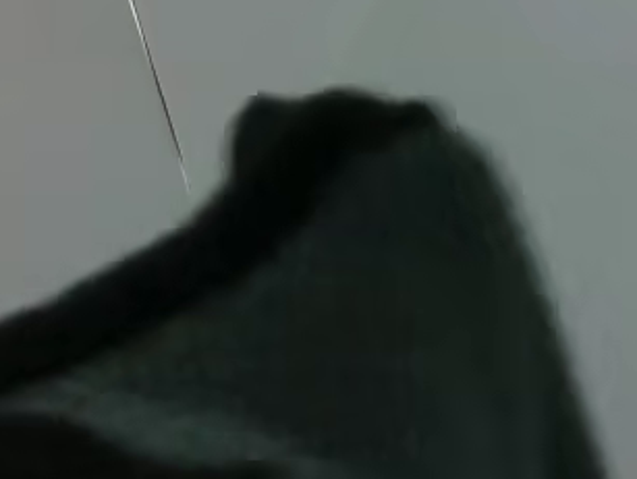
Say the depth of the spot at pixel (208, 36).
79.8 centimetres

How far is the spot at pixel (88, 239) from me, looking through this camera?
73.5 centimetres

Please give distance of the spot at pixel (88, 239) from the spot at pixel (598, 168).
31.2 centimetres

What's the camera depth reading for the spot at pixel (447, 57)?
80.5 centimetres

